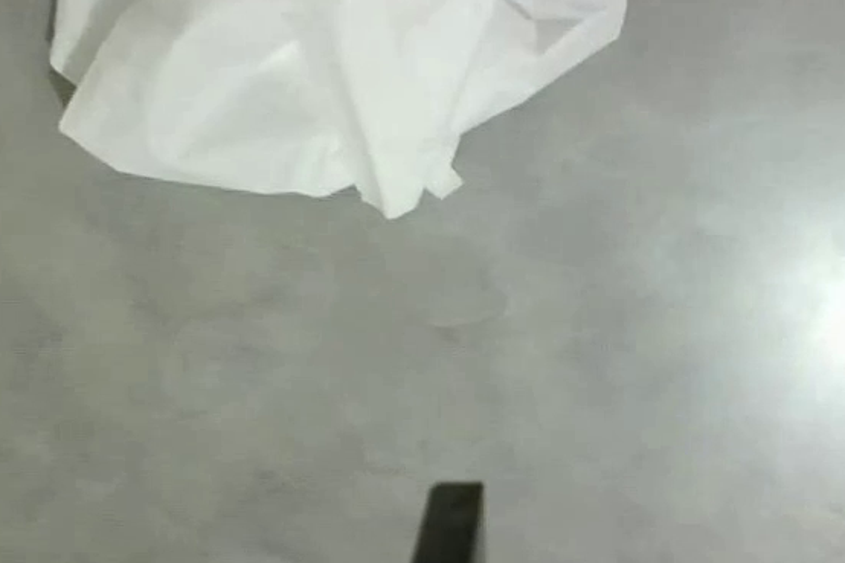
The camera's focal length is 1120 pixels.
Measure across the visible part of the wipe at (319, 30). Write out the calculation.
Real size ≈ 22.3 cm
Endpoints: (54, 30), (618, 30)
Size in the image = 618 - 54 = 564 px
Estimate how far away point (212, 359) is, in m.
0.512
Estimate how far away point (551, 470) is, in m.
0.530
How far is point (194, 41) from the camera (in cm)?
39.9
